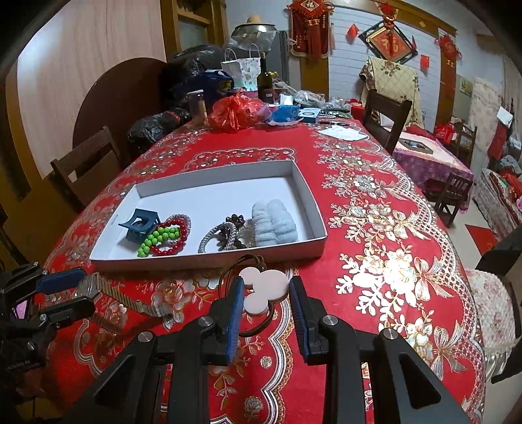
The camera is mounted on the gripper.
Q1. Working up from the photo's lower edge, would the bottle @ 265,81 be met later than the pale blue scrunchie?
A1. yes

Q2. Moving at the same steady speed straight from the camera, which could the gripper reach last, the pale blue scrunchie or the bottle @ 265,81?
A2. the bottle

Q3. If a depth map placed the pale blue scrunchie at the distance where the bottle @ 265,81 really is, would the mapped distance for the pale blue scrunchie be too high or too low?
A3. too high

